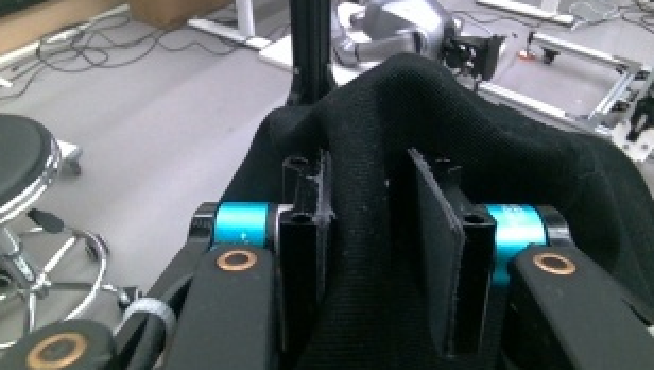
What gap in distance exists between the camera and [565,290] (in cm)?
6.4

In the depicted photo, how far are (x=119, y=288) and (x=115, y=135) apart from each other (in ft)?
2.243

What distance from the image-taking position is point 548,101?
5.744 feet

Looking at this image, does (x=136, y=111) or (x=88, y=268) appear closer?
(x=88, y=268)

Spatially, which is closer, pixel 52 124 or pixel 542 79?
pixel 52 124

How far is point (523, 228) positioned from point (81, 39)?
240.8 centimetres

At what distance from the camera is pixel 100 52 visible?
6.527 ft

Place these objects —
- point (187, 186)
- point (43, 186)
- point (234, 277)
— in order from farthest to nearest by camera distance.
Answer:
point (187, 186)
point (43, 186)
point (234, 277)

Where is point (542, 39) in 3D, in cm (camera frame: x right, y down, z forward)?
(93.3, -63.0, 196.7)

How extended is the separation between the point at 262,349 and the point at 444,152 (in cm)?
7.8

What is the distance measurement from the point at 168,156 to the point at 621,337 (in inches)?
60.63

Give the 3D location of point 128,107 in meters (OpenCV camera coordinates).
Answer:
(-0.739, -0.289, 1.686)

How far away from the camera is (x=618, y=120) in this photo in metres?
1.503

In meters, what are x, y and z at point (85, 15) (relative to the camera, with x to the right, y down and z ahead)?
(-1.180, -0.827, 2.190)

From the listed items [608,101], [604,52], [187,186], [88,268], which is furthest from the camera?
[604,52]

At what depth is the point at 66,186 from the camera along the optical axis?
4.522 feet

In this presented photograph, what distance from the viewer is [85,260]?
1153 millimetres

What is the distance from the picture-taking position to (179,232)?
1.258 metres

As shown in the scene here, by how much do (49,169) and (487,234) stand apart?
864 mm

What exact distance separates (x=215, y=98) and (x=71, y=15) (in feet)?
3.304

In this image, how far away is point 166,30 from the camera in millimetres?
2144

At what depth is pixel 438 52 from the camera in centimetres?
177.3

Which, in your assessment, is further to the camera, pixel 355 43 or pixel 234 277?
pixel 355 43
